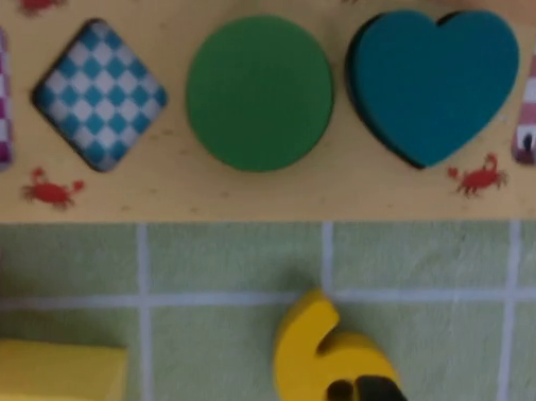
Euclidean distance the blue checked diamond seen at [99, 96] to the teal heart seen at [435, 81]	0.08 metres
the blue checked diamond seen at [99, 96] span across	0.03 metres
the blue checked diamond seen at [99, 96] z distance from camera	0.16 metres
